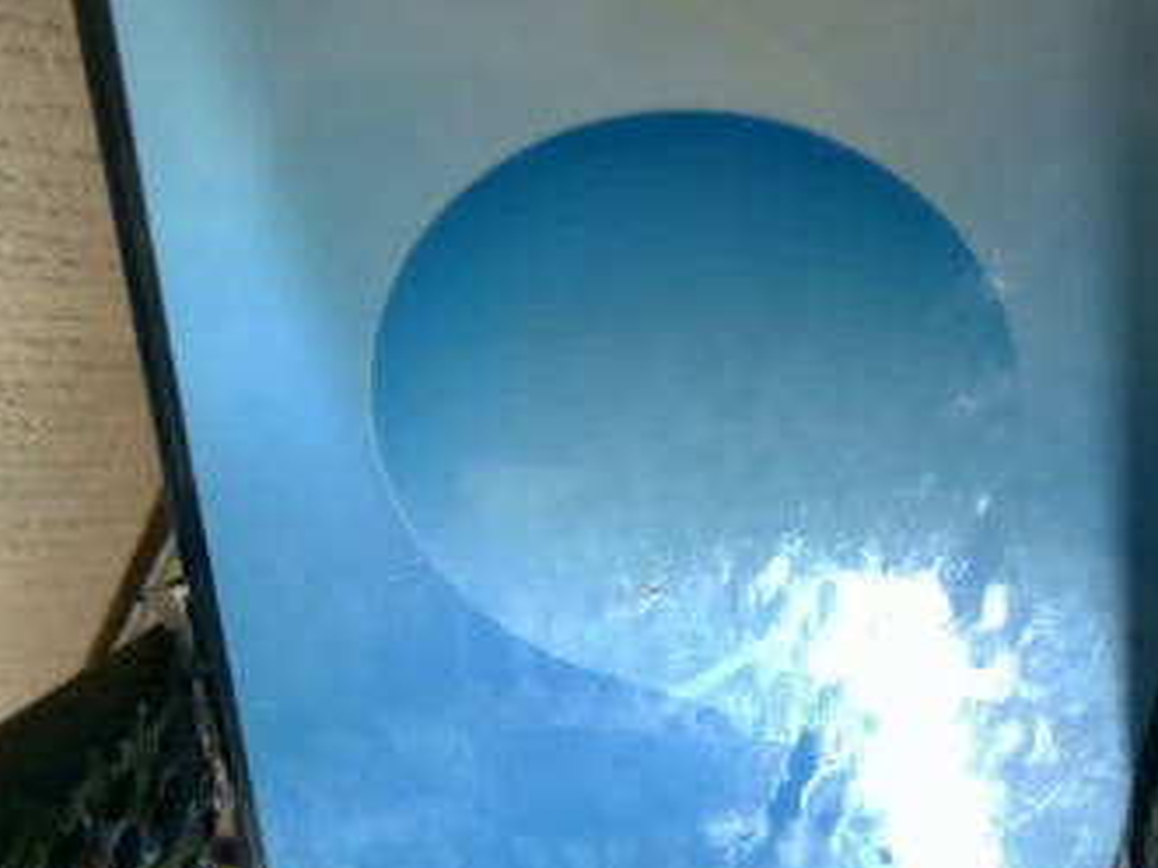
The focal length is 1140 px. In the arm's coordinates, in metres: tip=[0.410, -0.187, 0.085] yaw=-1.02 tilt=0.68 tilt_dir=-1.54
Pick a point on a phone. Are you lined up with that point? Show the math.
Phone: at (722, 26)
Spot straight below the gripper: (694, 694)
Gap right in the image ~ 0.008 m
Gap up in the image ~ 0.056 m
Image right, in the arm's axes = (cos(yaw), sin(yaw)) = (cos(-1.02), sin(-1.02)) = (0.523, -0.852)
Image up, in the arm's axes = (-sin(yaw), cos(yaw)) = (0.852, 0.523)
Move = gap right * image right + gap up * image up = 0.008 * (0.523, -0.852) + 0.056 * (0.852, 0.523) = (0.052, 0.022) m
Goal = tip + move = (0.410, -0.187) + (0.052, 0.022) = (0.462, -0.165) m
Length of the move = sqrt(0.052**2 + 0.022**2) = 0.056 m
Lined up (within 0.02 m)? 0.056 >= 0.02, so no
